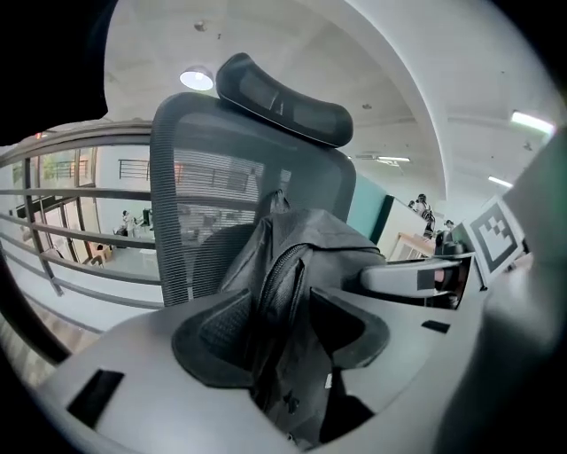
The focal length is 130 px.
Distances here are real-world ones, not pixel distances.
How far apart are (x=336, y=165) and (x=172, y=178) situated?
0.40m

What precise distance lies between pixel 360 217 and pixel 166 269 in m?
0.77

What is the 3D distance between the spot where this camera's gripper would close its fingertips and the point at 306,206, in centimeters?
25.0

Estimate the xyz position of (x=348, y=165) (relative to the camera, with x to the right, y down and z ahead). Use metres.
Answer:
(0.209, -0.187, 0.372)

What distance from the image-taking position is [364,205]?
0.62m

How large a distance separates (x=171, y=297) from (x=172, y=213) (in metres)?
0.16

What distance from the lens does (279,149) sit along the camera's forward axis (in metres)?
0.27

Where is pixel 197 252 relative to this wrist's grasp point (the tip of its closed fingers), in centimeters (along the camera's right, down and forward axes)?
(-16.5, -0.3, 11.1)

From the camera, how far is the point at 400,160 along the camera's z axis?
344.8 cm

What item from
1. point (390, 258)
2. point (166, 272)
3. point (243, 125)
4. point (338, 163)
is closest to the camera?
point (166, 272)

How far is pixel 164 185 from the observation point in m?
0.17

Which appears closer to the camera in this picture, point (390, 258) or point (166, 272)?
point (166, 272)

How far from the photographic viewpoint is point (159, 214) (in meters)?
0.18

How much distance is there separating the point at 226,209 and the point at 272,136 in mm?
186

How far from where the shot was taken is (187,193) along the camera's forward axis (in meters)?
0.20

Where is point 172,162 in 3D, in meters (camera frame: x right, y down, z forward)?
(-0.185, -0.105, 0.175)

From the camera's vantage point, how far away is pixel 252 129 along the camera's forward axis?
0.24m

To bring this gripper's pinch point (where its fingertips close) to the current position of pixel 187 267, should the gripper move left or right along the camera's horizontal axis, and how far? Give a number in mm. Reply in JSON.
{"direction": "left", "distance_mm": 184}

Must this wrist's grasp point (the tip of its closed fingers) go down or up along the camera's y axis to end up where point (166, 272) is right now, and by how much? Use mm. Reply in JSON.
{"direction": "down", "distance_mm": 32}

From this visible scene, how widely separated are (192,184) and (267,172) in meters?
0.15

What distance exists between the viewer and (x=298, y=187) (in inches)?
12.28

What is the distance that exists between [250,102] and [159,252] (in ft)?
1.09

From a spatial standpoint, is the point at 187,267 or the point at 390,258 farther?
the point at 390,258

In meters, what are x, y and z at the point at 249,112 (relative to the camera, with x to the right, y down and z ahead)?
(-0.067, -0.232, 0.221)

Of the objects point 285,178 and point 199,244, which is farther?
point 285,178

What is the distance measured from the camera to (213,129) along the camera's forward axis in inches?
7.82

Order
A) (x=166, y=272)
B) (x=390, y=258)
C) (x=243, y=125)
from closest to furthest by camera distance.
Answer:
(x=166, y=272) → (x=243, y=125) → (x=390, y=258)
